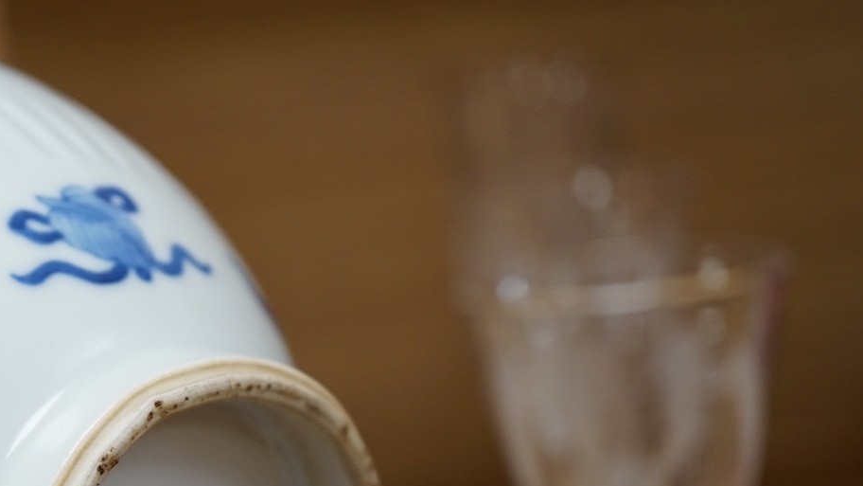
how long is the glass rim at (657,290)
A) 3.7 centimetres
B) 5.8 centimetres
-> B
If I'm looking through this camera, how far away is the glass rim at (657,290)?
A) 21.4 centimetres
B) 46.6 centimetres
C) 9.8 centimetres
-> B
